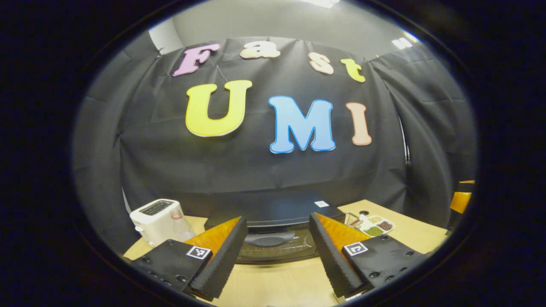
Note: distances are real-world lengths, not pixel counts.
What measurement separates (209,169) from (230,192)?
16.2 centimetres

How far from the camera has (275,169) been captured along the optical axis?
2.199ft

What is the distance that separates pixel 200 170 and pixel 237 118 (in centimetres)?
34.3

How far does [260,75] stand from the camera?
0.640 metres

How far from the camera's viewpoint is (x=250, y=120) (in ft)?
2.075

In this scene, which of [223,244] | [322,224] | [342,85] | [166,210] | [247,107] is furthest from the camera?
[342,85]

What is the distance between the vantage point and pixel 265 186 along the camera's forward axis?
0.666 metres

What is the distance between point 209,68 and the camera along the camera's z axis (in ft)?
1.998

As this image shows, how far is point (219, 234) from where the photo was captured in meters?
0.095

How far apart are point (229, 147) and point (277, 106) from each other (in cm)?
33.4

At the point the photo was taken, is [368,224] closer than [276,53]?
Yes

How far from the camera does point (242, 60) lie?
63.9 cm

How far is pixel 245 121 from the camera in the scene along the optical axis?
0.628 meters

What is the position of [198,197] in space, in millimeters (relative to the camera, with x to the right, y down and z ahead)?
(-395, 242, 609)

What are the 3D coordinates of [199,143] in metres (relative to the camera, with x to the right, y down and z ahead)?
(-0.356, -0.070, 0.589)

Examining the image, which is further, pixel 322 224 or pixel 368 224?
pixel 368 224

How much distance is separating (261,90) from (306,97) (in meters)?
0.257

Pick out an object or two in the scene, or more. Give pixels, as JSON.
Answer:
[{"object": "plastic bottle", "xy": [181, 228]}, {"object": "white toaster", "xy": [155, 215]}, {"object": "wooden table", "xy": [417, 236]}, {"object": "electric oven", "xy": [277, 238]}]
